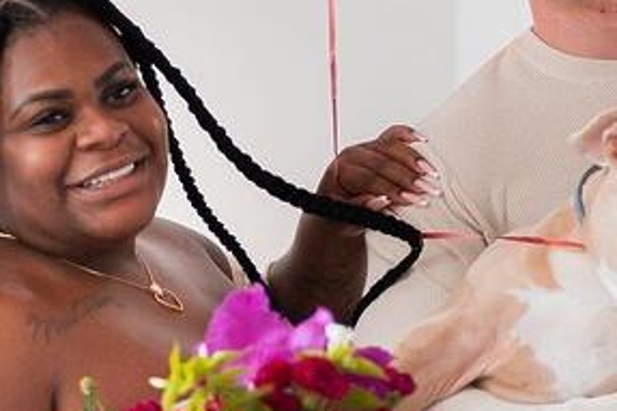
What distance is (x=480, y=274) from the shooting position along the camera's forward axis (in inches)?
54.2

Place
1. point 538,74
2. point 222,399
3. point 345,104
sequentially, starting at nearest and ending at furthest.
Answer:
point 222,399 < point 538,74 < point 345,104

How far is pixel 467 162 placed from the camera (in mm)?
1455

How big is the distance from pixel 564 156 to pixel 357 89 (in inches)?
65.5

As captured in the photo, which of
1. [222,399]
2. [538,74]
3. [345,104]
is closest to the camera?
[222,399]

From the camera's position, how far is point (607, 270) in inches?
51.0

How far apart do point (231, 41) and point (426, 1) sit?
362 mm

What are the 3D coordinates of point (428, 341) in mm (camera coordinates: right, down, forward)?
(94, 106, 1351)

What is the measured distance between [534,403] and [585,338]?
64 mm

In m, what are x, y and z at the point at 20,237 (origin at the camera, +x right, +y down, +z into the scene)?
(-0.26, 0.03, 1.56)

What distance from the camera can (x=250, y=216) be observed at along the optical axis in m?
3.10

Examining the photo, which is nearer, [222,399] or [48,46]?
[222,399]

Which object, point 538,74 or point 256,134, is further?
point 256,134

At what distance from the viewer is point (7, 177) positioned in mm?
1532

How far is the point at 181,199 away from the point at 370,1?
0.49 meters

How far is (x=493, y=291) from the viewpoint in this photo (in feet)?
4.46

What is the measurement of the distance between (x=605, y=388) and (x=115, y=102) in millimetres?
518

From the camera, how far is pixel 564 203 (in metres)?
1.39

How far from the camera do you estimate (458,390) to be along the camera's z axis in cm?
135

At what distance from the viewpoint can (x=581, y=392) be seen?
1326 mm

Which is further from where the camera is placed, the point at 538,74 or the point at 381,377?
the point at 538,74

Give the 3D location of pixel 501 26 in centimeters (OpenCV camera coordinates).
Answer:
(31, -29, 278)

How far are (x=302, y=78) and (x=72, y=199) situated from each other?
5.32ft
